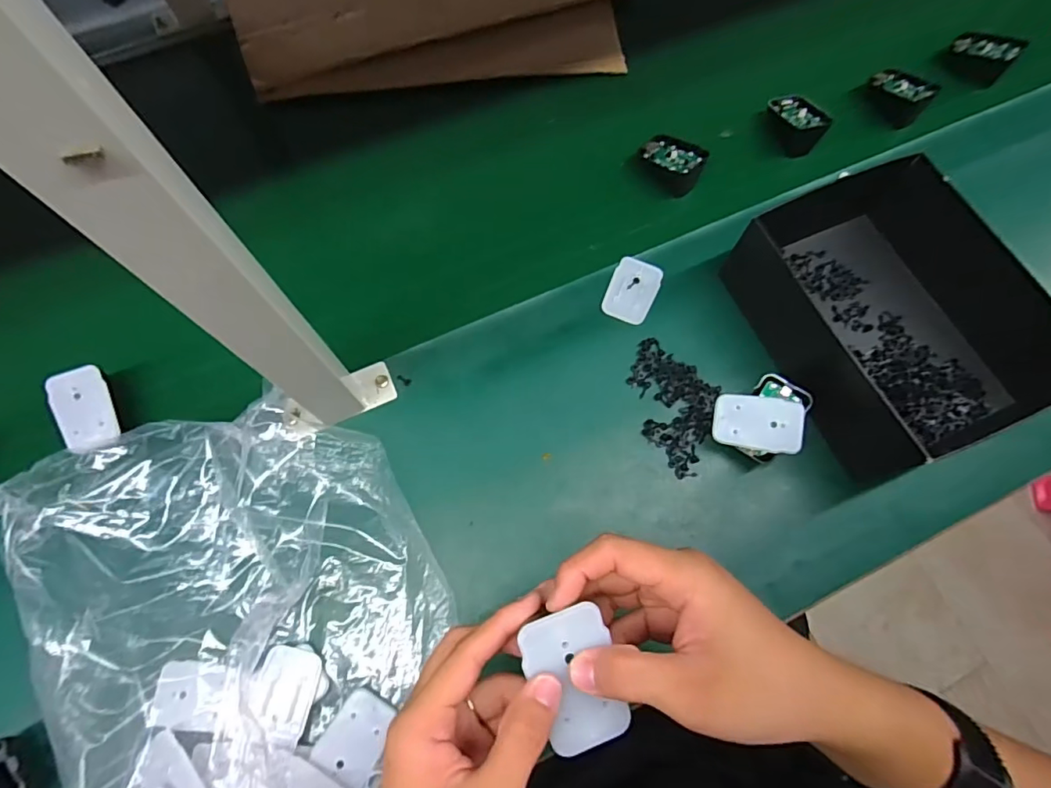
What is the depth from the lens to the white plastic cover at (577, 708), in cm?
25.5
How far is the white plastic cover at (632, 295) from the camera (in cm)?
50.2
